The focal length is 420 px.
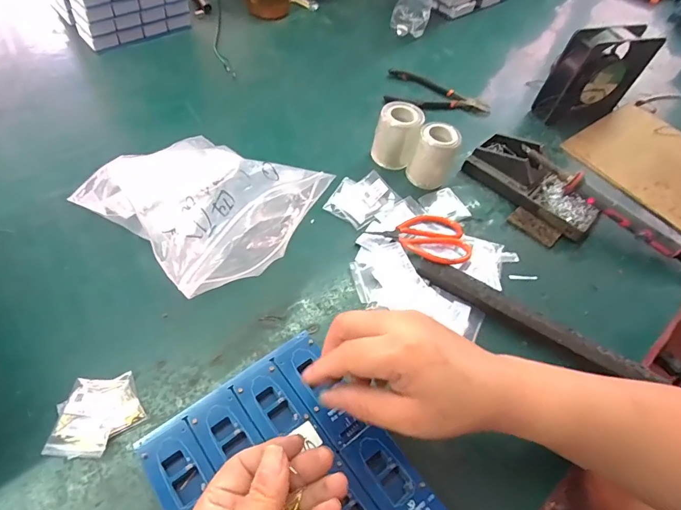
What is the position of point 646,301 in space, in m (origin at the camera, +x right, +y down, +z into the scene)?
(0.325, 0.049, 0.469)

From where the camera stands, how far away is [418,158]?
499 millimetres

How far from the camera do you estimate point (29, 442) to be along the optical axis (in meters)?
0.302

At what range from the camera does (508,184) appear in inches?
20.42

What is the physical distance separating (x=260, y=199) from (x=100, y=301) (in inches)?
7.50

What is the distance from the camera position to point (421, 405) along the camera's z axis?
25.8 centimetres

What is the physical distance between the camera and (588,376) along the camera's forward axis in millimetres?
311

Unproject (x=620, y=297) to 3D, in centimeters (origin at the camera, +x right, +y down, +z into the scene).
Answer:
(29.8, 4.5, 46.7)

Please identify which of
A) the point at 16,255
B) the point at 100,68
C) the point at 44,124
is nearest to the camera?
the point at 16,255

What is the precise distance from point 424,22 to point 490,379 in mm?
680

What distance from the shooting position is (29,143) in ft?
1.578

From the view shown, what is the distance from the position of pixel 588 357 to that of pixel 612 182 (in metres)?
0.291

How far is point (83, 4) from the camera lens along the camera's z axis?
21.84 inches

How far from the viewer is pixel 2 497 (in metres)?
0.282

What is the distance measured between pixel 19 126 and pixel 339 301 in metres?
0.459

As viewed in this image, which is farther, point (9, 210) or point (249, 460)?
point (9, 210)

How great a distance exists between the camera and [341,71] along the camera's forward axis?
66.3 centimetres

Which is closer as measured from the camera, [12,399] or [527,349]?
[12,399]

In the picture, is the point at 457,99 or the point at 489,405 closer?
the point at 489,405

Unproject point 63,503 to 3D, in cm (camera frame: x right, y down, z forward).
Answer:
(-19.9, 17.9, 28.5)

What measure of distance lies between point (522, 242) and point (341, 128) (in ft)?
0.914

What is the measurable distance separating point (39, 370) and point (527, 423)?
1.228 ft

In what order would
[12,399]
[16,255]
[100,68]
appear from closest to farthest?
[12,399]
[16,255]
[100,68]
